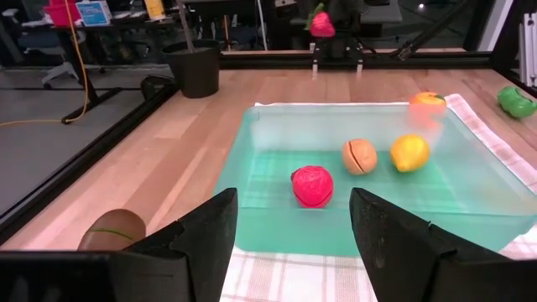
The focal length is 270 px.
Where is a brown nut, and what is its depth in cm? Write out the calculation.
Pixel: (358, 149)
Edges: (342, 156), (377, 156)
Apparent size = 377 - 342 = 35 px
Real size ≈ 4.0 cm
Distance = focal length * real size / apparent size = 270 * 4.0 / 35 = 30.9 cm
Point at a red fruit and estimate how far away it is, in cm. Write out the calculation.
Pixel: (312, 180)
Edges: (293, 187), (333, 187)
Apparent size = 333 - 293 = 40 px
Real size ≈ 4.1 cm
Distance = focal length * real size / apparent size = 270 * 4.1 / 40 = 27.7 cm
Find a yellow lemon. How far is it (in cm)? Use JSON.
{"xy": [409, 151], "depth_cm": 31.5}
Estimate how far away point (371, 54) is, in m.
0.677
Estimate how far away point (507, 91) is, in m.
0.458
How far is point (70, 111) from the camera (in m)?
2.425
